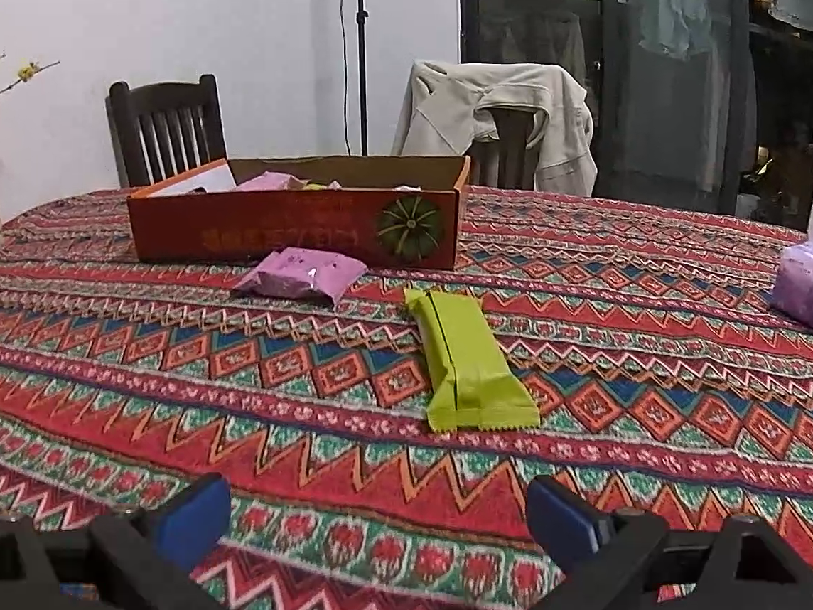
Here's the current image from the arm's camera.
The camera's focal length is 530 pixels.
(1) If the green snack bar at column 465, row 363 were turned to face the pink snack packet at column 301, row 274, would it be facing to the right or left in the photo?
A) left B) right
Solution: A)
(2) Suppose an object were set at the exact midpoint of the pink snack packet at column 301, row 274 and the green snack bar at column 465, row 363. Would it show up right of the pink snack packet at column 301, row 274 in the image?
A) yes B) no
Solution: A)
